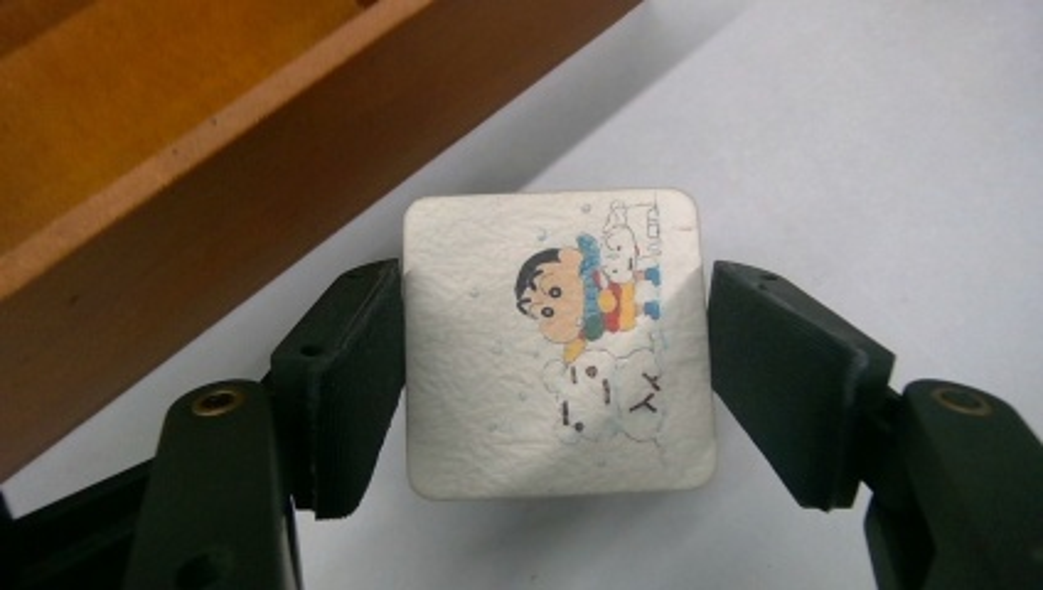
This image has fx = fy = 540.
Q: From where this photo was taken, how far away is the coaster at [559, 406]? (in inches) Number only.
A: 3.5
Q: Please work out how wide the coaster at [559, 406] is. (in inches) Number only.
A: 2.0
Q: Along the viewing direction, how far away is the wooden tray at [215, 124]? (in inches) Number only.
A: 3.7
